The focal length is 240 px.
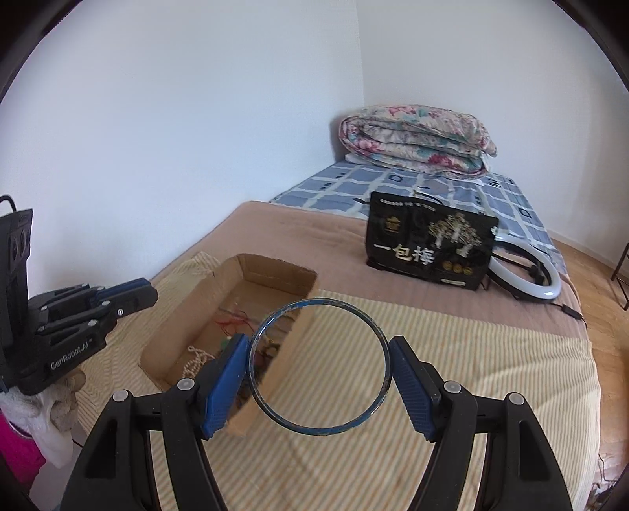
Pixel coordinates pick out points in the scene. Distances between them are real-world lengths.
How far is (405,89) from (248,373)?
164.3 centimetres

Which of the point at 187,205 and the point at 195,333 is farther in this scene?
the point at 187,205

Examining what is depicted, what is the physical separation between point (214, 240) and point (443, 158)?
98.4 centimetres

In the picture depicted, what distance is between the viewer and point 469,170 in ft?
2.815

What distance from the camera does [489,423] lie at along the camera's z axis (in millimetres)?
55

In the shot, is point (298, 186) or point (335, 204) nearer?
point (335, 204)

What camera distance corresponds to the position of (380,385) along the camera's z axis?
0.278m

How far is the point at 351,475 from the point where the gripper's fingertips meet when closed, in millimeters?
196

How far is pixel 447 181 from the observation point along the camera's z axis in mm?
897

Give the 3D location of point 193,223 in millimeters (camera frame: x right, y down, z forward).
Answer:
(-324, -132, 567)

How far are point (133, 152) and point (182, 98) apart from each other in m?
0.180

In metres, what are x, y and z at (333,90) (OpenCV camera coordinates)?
(0.085, -0.904, 0.941)

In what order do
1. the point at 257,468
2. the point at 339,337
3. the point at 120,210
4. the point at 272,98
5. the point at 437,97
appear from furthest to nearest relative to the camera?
the point at 437,97, the point at 272,98, the point at 120,210, the point at 339,337, the point at 257,468

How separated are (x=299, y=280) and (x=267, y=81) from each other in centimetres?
68.9

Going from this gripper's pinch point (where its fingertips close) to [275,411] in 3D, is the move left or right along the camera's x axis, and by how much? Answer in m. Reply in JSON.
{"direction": "left", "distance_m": 0.052}

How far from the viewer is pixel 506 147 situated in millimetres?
986

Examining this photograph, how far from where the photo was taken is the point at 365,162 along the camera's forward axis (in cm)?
106.8

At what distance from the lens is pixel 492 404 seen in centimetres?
6.1

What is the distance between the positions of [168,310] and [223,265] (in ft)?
0.482

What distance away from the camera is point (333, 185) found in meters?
0.875

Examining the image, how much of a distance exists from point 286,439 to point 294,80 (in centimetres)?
103.3

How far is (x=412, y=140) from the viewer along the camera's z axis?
905 millimetres

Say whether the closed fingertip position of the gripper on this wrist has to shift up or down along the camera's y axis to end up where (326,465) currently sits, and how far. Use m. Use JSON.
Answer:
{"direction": "down", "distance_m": 0.174}

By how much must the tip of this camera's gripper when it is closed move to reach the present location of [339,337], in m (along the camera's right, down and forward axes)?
(0.031, 0.057, 0.213)

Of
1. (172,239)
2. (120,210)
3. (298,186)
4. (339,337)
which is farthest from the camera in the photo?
(298,186)

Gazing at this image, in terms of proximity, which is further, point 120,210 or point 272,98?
point 272,98

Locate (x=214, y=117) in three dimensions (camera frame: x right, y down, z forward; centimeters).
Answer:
(-27.1, -41.6, 50.4)
